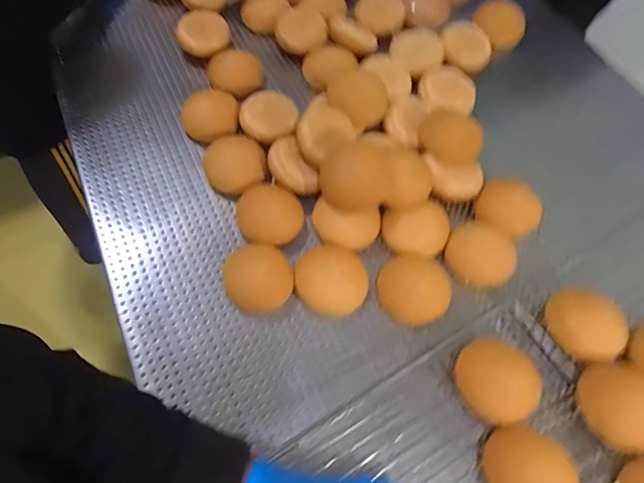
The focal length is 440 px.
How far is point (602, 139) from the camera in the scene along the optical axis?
3.898ft

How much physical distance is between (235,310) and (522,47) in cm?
97.2

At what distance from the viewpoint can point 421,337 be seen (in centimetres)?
63.6

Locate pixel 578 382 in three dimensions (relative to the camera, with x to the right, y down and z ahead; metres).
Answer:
(0.335, 0.186, 0.621)

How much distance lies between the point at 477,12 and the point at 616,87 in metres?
0.419

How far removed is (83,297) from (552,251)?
1544 millimetres

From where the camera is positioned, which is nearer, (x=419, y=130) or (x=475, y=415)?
(x=475, y=415)

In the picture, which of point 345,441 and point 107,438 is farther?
point 345,441

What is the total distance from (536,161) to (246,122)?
88.6 centimetres

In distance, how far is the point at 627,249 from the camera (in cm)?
76.8

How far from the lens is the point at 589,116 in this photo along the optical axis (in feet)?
3.852

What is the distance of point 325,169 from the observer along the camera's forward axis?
669 millimetres

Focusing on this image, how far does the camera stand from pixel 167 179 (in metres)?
0.699

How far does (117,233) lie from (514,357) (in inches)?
22.70

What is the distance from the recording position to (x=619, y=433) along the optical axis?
59.0cm

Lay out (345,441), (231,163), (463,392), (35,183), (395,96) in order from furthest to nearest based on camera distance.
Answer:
(35,183) > (395,96) > (231,163) > (463,392) > (345,441)

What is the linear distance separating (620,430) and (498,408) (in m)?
0.152

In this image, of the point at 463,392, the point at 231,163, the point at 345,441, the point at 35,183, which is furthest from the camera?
the point at 35,183

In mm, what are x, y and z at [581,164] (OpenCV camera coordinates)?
(668, -200, 1224)

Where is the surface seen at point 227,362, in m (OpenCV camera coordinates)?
(-0.128, 0.163, 0.575)

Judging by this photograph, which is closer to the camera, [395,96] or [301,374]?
[301,374]

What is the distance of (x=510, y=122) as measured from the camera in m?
1.222

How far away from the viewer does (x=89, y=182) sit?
66.3cm
